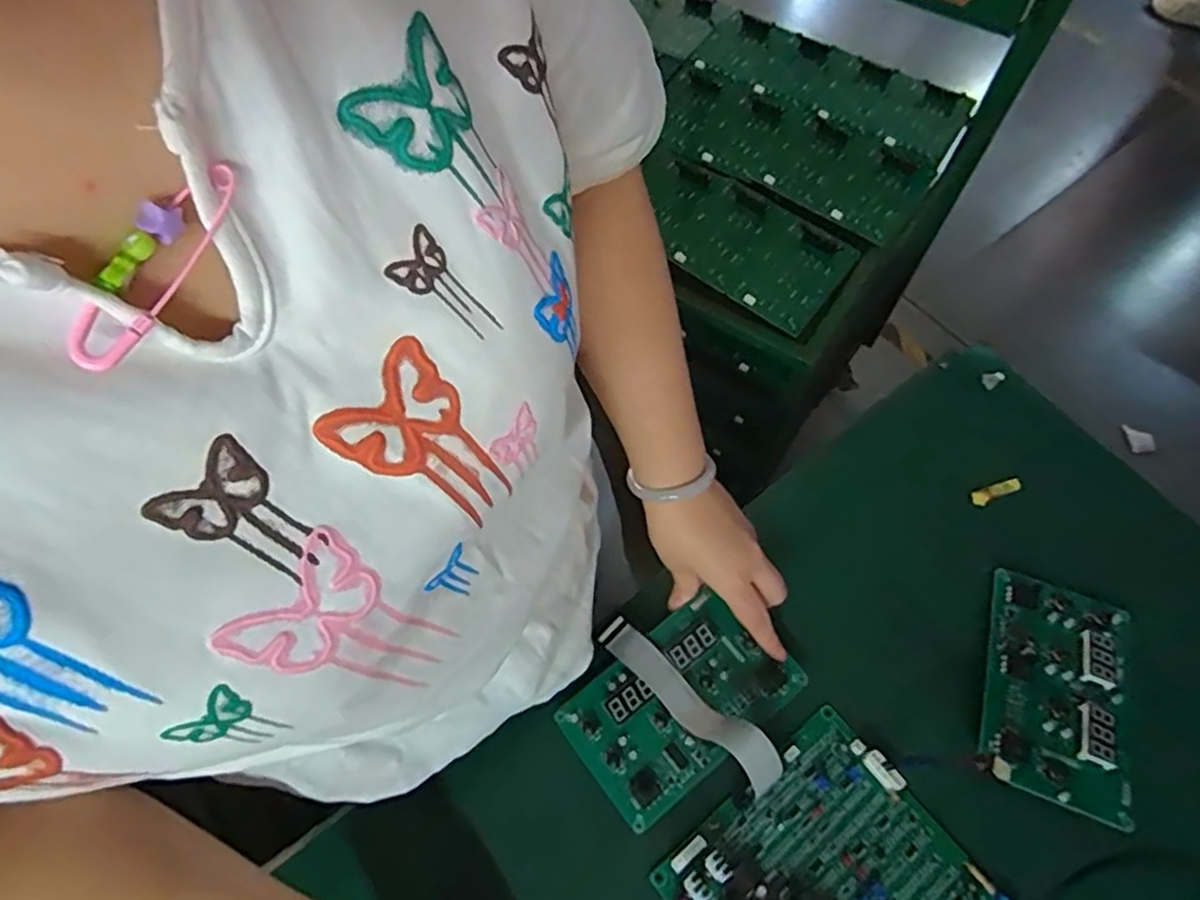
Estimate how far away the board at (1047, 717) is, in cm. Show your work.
Edges: (997, 569), (1132, 830)
True size ≈ 21.7 cm
Size in pixels = sqrt((1132 - 997)^2 + (830 - 569)^2) = 294 px
Focal length ≈ 680 px
Depth = focal length * true size / size in pixels = 680 * 21.7 / 294 = 50.2 cm
